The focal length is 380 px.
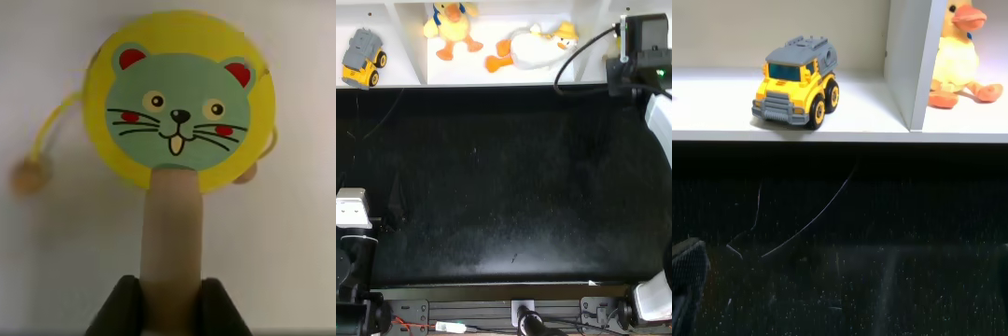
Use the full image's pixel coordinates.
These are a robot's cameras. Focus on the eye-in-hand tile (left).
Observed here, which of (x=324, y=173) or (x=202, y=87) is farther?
(x=324, y=173)

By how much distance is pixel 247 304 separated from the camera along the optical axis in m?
0.15

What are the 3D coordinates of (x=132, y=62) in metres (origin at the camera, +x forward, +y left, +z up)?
(0.090, 0.009, 0.025)

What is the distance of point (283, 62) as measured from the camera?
171 millimetres

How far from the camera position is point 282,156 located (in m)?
0.16

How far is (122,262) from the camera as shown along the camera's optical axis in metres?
0.14

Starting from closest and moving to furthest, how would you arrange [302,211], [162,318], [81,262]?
[162,318] → [81,262] → [302,211]

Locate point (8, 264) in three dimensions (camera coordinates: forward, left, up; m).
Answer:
(0.128, 0.054, -0.033)

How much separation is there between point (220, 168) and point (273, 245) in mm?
75

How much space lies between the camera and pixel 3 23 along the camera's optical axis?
0.14 meters

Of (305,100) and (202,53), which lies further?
(305,100)

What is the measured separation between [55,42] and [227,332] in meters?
0.12

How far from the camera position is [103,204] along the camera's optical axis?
140mm

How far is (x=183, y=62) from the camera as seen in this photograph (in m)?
0.09

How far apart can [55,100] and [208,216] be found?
0.07m

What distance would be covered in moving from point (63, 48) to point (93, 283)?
3.54 inches

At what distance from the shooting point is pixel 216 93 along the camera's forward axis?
9.0 centimetres
